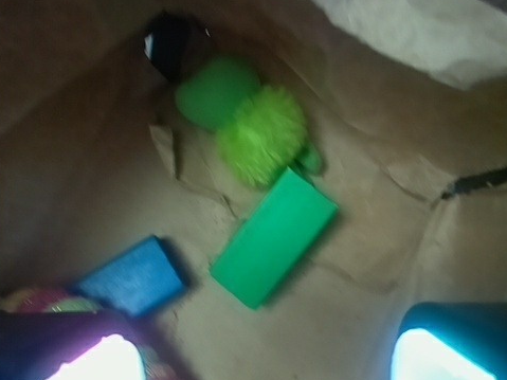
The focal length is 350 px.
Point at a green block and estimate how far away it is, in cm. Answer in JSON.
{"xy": [294, 213], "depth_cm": 16.6}
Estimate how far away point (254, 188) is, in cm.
18.6
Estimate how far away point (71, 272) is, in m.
0.185
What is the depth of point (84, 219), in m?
0.187
